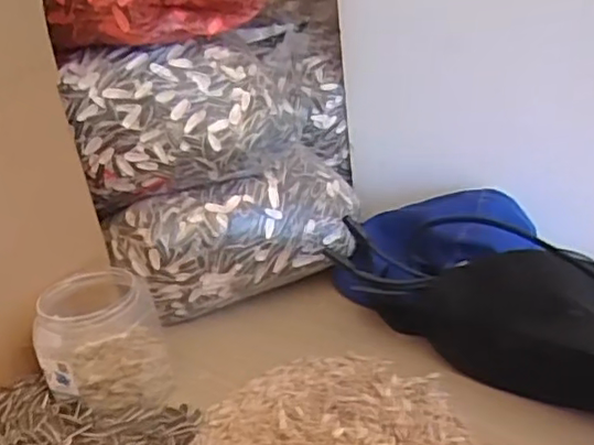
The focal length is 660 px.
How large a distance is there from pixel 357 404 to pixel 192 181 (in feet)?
0.888

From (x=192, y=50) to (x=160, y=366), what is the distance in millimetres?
305

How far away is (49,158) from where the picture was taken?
619 mm

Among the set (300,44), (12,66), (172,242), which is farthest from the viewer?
(300,44)

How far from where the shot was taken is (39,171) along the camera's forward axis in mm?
620

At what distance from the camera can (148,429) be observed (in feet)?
1.804

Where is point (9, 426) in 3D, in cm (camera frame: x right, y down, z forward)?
(-23.0, 16.3, 52.5)

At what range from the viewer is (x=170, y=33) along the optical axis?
60.6 centimetres

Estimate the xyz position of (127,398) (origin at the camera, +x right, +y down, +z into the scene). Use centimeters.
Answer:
(-14.7, 15.2, 56.9)

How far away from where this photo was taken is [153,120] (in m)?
0.626

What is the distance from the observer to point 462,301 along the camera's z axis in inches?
23.32

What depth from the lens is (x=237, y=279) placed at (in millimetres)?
667

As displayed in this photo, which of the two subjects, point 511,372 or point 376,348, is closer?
point 511,372

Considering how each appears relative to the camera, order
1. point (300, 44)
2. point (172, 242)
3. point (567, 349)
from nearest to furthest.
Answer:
1. point (567, 349)
2. point (172, 242)
3. point (300, 44)

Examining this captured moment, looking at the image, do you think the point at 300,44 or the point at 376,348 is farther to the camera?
the point at 300,44

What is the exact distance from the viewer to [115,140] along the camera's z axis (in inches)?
24.70

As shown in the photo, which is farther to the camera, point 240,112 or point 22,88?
point 240,112

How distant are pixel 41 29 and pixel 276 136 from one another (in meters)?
0.250

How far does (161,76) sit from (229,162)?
0.340 ft

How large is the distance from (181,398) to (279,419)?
0.108 metres

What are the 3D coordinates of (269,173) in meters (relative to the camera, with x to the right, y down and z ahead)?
(-0.028, -0.050, 0.674)

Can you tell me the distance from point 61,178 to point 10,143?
0.056m

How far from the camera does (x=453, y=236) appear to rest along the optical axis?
2.137ft
